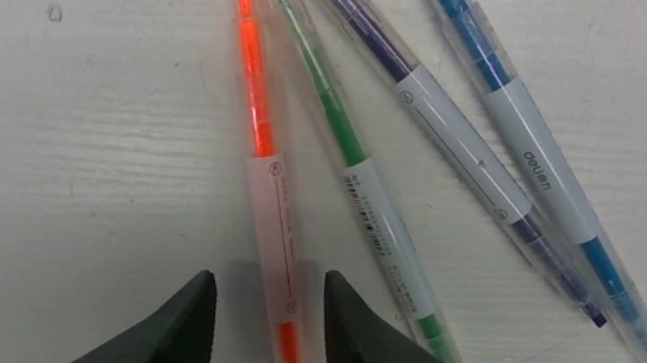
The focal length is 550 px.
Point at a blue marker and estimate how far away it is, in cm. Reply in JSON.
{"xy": [512, 108], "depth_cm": 13.8}
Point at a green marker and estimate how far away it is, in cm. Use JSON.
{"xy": [382, 219], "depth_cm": 15.1}
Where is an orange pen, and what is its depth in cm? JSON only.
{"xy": [266, 164], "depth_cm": 14.5}
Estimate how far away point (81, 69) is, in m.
0.142
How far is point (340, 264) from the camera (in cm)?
15.7
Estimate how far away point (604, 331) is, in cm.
15.9
